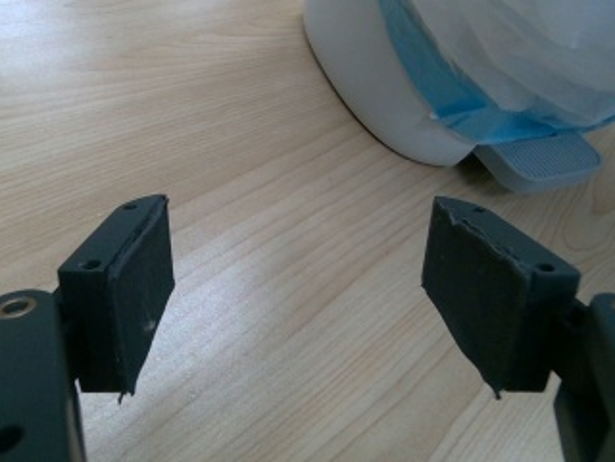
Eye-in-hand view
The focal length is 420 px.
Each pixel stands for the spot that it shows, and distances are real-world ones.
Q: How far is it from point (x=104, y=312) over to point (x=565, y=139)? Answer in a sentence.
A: It's about 10.2 in.
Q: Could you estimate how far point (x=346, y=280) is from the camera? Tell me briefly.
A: About 7.5 in.
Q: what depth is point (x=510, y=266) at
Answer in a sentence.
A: It's about 3.2 in away.
